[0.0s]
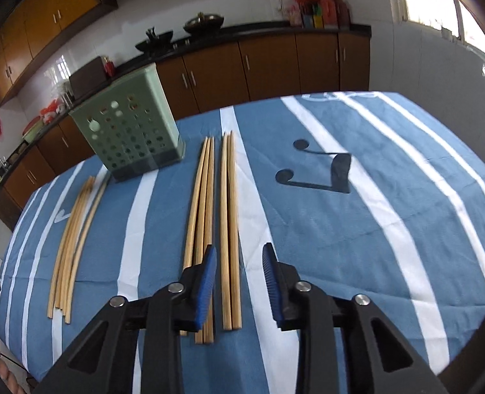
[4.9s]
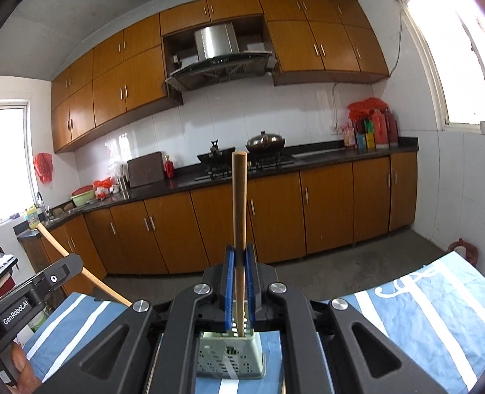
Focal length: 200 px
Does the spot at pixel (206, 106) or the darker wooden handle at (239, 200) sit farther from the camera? The spot at pixel (206, 106)
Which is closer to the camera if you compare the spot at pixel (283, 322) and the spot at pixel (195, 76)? The spot at pixel (283, 322)
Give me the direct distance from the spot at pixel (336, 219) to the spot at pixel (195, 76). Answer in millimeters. 1574 millimeters
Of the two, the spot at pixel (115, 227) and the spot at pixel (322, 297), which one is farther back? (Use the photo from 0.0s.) The spot at pixel (115, 227)
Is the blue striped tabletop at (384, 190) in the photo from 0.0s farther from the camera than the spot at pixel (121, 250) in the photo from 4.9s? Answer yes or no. No
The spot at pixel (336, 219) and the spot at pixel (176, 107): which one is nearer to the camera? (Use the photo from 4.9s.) The spot at pixel (336, 219)
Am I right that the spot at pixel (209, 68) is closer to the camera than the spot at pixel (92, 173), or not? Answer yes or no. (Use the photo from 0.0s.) No
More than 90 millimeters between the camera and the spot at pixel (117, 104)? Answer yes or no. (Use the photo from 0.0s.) Yes
